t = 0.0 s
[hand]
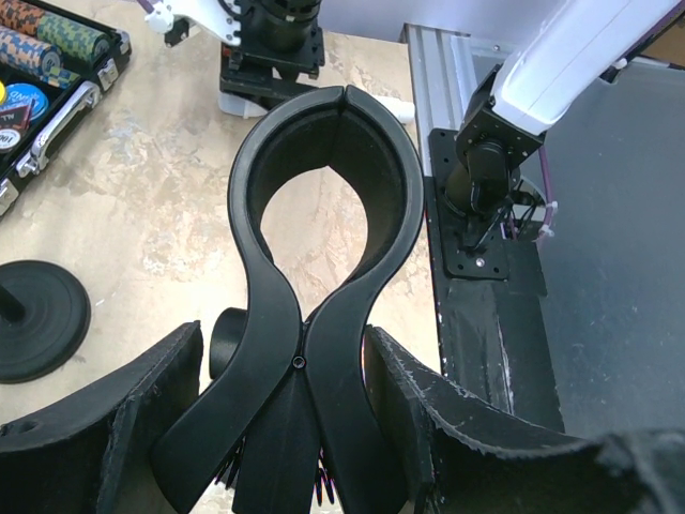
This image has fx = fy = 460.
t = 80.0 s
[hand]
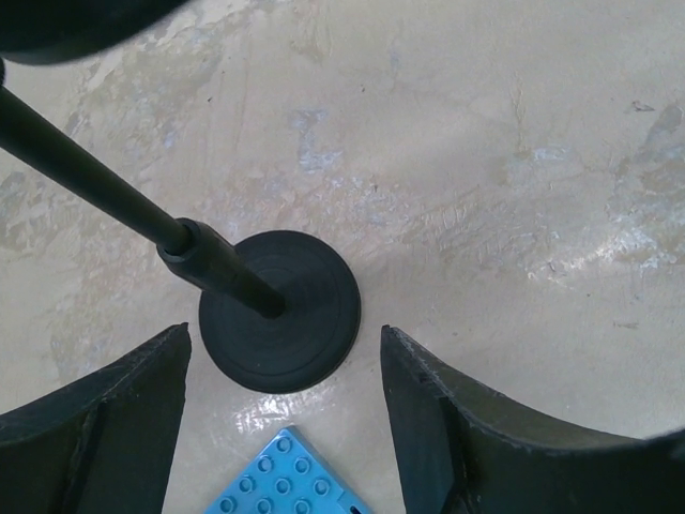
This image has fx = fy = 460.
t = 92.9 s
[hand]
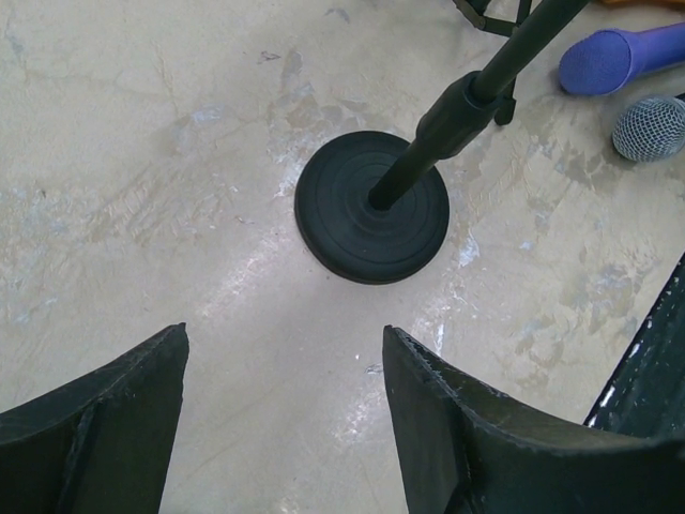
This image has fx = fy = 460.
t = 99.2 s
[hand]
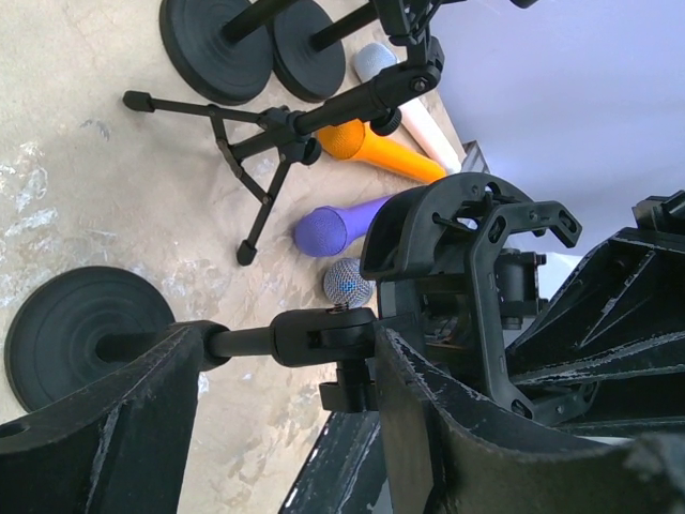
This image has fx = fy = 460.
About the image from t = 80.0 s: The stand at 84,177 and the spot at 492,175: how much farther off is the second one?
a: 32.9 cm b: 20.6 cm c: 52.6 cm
b

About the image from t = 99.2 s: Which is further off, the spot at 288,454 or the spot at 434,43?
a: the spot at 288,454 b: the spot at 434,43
a

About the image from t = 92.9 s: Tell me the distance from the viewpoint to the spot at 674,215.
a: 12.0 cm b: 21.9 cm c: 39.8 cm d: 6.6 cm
c

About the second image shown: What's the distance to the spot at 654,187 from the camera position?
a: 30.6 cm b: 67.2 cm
a

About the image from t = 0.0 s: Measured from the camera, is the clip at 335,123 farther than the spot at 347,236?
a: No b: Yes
a

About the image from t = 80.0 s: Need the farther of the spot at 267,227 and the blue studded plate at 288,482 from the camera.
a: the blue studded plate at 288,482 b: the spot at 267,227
b

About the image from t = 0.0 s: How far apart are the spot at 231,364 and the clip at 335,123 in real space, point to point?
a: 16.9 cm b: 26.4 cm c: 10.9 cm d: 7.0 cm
d

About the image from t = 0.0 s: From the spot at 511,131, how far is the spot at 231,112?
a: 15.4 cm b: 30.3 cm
b

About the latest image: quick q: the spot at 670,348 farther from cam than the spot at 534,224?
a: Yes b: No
b

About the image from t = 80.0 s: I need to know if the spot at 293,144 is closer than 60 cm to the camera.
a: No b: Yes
b

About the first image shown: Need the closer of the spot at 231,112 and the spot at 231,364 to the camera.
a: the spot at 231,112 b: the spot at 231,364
b

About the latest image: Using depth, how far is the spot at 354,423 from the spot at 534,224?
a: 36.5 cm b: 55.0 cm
a

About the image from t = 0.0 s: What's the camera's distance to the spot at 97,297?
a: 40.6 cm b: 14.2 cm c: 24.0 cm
a

